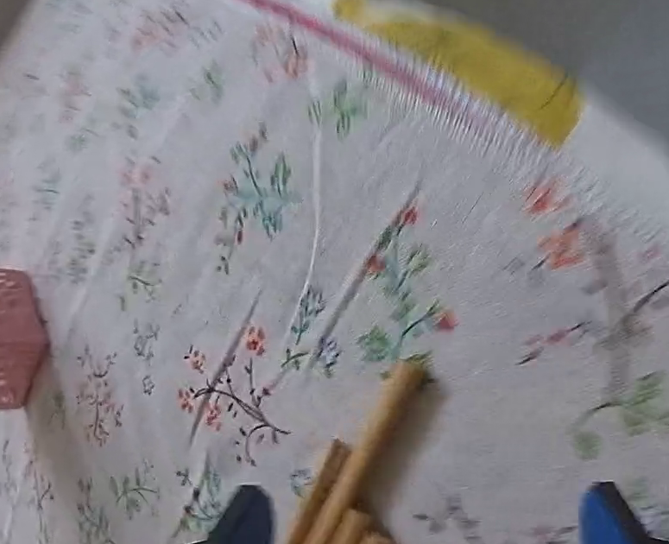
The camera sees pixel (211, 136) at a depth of 22.2 centimetres.
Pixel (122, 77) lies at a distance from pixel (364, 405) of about 24.5 centimetres.
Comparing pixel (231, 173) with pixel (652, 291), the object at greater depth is pixel (231, 173).
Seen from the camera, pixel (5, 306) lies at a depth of 29.2 centimetres.
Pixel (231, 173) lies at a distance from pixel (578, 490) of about 16.9 centimetres.
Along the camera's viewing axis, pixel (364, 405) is 16.0 centimetres out.
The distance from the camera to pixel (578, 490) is 11.8 centimetres.
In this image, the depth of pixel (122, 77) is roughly 28.5 centimetres.
